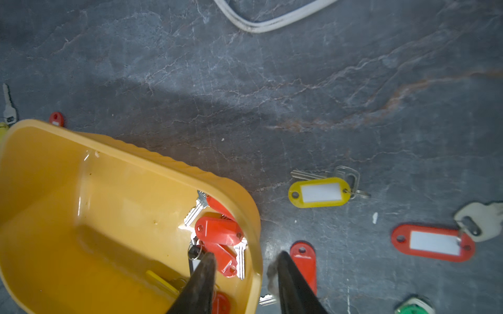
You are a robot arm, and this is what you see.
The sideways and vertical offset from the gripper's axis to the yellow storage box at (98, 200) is 7.1 inches left and 2.0 inches down.
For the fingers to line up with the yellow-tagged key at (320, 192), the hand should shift 2.4 inches right.
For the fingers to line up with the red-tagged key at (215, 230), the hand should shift 1.2 inches left.
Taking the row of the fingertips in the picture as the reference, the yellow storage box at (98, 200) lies above it.
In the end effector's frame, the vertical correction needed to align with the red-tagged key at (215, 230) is 1.8 inches down.
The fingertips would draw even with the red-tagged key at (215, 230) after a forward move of 2.2 inches.
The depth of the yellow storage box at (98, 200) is 8.3 inches.
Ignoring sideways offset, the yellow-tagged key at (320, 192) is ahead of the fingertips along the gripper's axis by 2.3 inches.
